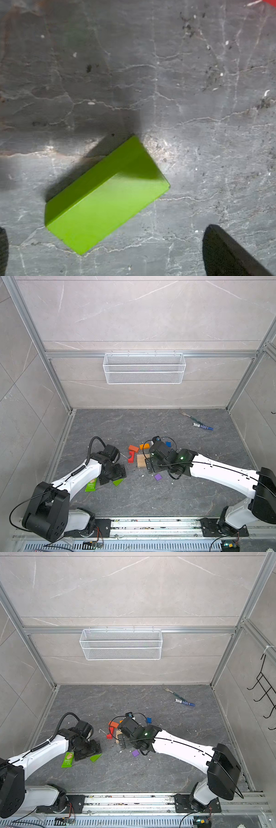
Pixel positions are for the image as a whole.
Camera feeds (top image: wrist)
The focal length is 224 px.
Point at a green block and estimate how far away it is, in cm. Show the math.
Position in the image: (105, 198)
Edges: (54, 235), (153, 160)
Apparent size = √((153 − 54)² + (235 − 160)²) = 124 px
True size ≈ 6.0 cm
Depth = focal length × true size ÷ apparent size = 224 × 6.0 ÷ 124 = 10.8 cm
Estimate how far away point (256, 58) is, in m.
0.117
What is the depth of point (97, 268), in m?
0.148
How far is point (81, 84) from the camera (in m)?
0.102
